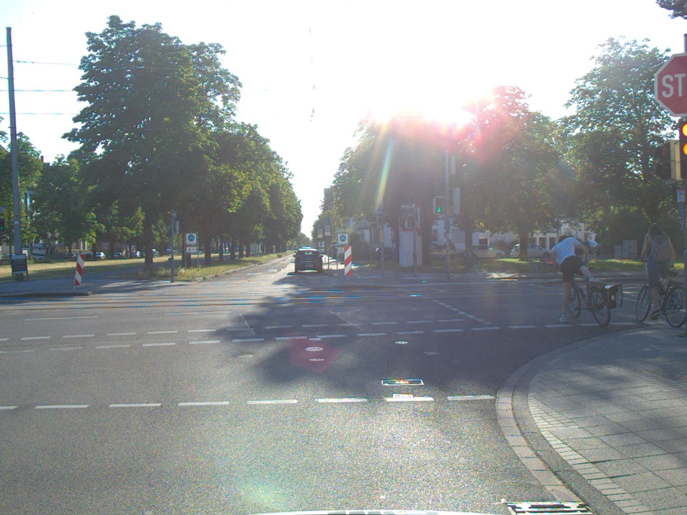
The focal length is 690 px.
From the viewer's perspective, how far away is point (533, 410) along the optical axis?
6.59m

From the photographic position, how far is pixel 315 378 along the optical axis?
27.2 ft

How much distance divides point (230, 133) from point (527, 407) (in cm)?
4172

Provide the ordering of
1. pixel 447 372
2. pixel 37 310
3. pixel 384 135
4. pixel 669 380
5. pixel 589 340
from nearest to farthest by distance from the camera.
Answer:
pixel 669 380
pixel 447 372
pixel 589 340
pixel 37 310
pixel 384 135

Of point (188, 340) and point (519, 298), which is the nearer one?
point (188, 340)

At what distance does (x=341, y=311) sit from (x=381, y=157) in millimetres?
28959

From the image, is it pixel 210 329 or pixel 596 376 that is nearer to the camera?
pixel 596 376

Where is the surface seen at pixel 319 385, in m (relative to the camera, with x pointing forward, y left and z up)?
(7.94, 0.28, -1.40)

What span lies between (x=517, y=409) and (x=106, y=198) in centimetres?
3481

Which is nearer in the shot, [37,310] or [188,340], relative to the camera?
[188,340]

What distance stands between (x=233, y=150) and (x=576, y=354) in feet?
131

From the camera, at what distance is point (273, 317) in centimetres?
1452

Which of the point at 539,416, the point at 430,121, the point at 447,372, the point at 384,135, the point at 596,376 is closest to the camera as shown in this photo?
the point at 539,416

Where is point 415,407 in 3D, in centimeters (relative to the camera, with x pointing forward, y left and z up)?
(679, -71, -140)

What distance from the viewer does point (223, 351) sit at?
409 inches

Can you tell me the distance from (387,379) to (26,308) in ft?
42.5

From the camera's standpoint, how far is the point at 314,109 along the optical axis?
2175 cm

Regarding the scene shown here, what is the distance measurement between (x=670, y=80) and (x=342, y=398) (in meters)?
6.99

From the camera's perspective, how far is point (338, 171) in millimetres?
57188

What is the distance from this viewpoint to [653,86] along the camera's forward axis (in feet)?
34.1

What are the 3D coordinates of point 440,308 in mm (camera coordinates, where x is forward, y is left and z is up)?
(15766, -2203, -1109)

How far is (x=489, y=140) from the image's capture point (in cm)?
3453

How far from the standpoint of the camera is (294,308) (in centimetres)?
1610
